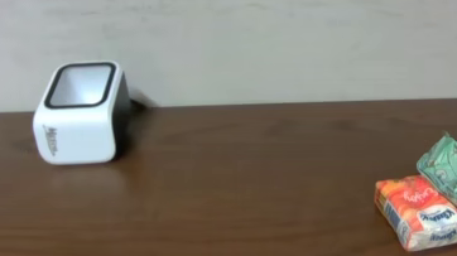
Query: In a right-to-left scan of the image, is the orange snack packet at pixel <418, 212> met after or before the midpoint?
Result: before
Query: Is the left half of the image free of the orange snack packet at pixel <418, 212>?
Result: yes
